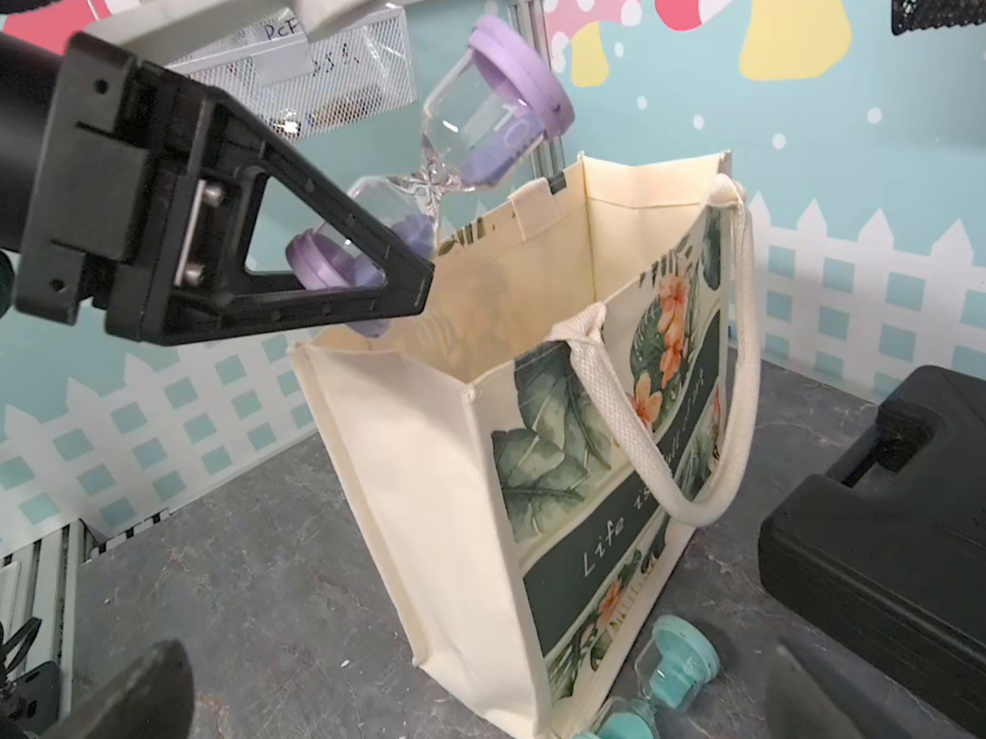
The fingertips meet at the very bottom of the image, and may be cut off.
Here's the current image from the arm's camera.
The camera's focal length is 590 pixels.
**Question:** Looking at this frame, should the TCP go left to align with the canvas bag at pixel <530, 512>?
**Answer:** Nope

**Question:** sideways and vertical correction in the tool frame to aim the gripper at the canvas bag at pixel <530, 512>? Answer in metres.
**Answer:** 0.024m right; 0.110m down.

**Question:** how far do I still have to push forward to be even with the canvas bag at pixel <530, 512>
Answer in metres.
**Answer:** 0.167m forward.

